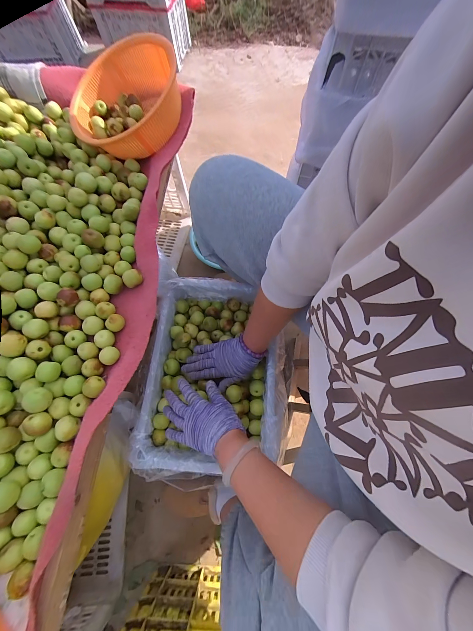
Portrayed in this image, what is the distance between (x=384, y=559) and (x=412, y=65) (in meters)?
0.337

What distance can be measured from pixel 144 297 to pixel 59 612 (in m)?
0.448

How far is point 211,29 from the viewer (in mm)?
1080

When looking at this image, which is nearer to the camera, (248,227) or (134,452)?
(248,227)

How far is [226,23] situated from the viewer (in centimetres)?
111.1

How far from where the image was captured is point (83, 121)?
524 mm

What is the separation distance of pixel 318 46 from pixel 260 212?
2027 mm

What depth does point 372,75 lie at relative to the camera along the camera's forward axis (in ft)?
1.559

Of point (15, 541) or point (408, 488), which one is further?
point (15, 541)

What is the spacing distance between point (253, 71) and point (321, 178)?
150.2 cm

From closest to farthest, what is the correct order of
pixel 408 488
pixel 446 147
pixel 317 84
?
1. pixel 446 147
2. pixel 408 488
3. pixel 317 84

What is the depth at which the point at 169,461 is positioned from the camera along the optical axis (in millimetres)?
470

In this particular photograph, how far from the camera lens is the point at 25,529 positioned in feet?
1.046

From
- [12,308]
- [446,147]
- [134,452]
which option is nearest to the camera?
[446,147]

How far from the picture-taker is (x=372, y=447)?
20.8 centimetres

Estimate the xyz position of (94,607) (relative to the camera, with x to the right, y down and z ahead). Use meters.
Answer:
(-0.323, 0.664, 0.542)

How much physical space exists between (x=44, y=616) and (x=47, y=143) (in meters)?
0.778

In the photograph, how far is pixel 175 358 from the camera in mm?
584

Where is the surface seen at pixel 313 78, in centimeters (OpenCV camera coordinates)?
(17.9, -55.5, 55.7)

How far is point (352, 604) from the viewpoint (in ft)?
0.584

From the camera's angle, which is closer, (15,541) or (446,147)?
(446,147)

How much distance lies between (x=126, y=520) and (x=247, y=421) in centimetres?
43.7

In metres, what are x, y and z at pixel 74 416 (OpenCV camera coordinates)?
(-0.250, 0.156, 0.367)
